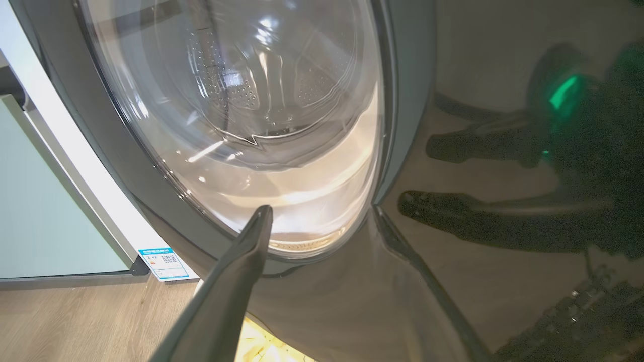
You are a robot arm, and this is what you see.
The distance from the camera to the spot at (x=139, y=309) comes out to 541 millimeters.
Between the spot at (x=94, y=306) and the spot at (x=265, y=345), the one closer to the camera is the spot at (x=265, y=345).
For the spot at (x=145, y=330) versus the spot at (x=135, y=220), the deeper object is the spot at (x=145, y=330).
The Euclidean distance from the spot at (x=94, y=306) to the spot at (x=139, y=309) measures 116 millimeters.
